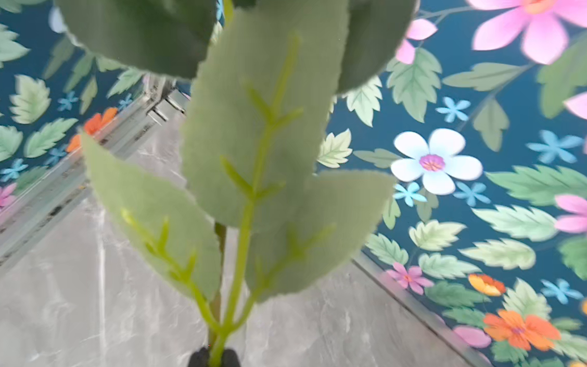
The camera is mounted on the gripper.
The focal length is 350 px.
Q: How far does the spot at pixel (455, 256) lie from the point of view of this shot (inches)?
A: Approximately 20.3in.
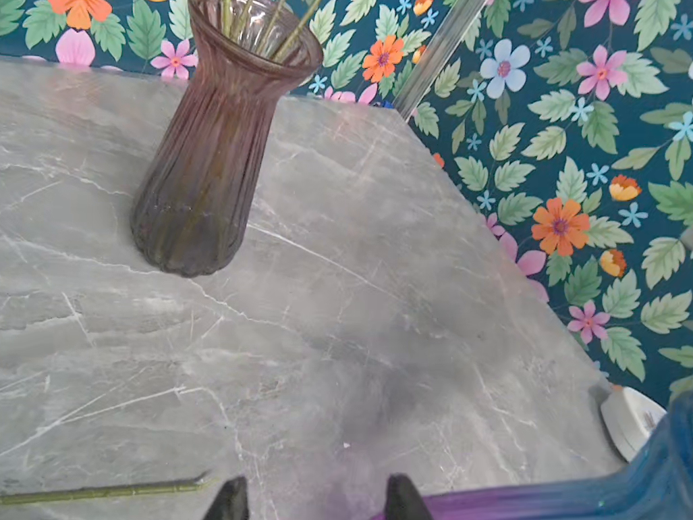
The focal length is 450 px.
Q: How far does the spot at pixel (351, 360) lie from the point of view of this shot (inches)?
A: Approximately 18.1in.
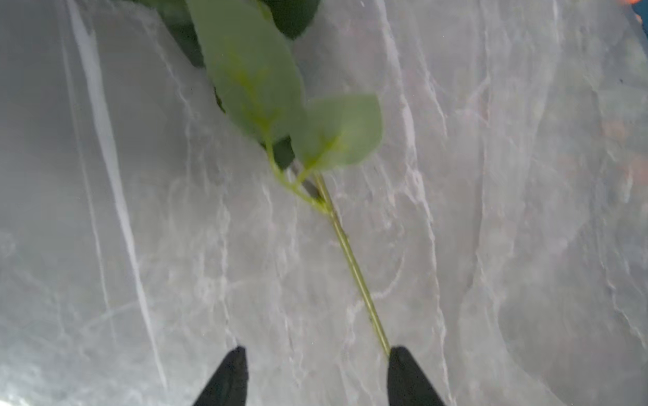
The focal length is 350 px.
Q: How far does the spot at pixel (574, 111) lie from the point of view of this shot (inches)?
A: Approximately 8.8in.
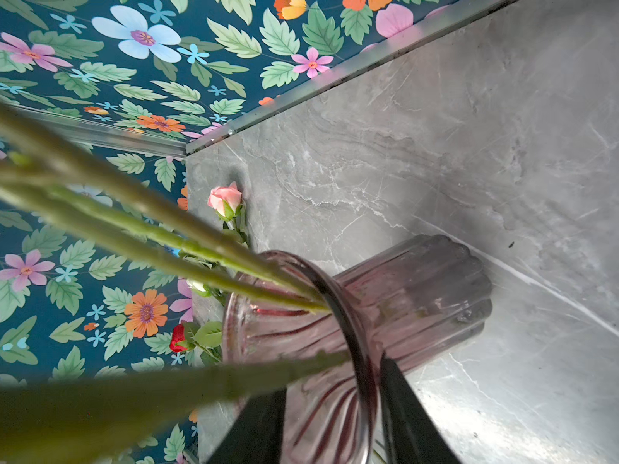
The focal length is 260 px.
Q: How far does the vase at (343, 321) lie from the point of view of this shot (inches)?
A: Approximately 4.0in.
